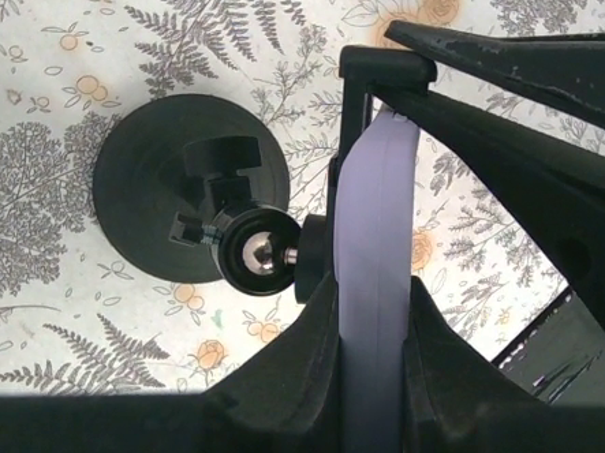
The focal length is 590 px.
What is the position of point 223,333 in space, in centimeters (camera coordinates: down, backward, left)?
(6.8, -38.6, 4.9)

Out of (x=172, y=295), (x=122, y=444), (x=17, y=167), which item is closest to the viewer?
(x=122, y=444)

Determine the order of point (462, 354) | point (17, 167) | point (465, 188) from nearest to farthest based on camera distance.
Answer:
point (462, 354) → point (17, 167) → point (465, 188)

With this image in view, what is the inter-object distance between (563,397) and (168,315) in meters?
0.323

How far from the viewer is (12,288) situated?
0.351 metres

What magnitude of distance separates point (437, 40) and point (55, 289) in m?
0.292

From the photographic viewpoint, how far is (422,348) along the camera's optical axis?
3.71 inches

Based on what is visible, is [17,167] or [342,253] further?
[17,167]

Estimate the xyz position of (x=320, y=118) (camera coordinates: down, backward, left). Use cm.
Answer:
(-7.1, -38.1, -1.3)

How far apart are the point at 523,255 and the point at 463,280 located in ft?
0.182

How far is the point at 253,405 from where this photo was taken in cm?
7.3

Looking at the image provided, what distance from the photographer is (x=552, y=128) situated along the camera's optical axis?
42.8 cm

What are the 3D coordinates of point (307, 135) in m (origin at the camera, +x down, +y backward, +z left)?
(-0.059, -0.381, -0.005)

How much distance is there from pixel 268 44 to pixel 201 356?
20.0 cm

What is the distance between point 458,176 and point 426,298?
308 millimetres

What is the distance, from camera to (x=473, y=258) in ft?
1.402

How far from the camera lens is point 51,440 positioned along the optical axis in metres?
0.036

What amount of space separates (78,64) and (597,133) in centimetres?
37.3

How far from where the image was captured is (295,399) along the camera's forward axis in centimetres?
7.6

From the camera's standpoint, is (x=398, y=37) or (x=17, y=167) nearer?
(x=398, y=37)

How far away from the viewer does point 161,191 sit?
1.144ft

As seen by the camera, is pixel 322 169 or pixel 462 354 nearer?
pixel 462 354

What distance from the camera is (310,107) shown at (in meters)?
0.378
